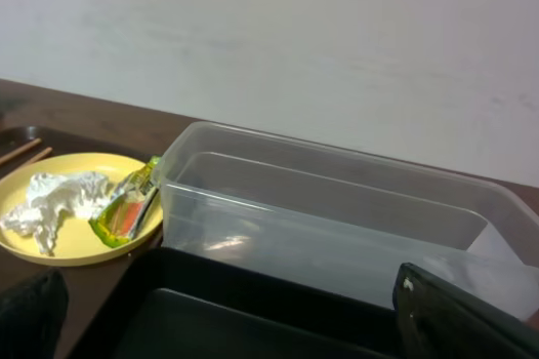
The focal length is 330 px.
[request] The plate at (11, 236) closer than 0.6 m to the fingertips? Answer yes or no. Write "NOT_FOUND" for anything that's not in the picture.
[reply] Yes
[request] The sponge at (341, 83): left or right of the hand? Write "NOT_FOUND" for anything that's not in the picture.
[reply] NOT_FOUND
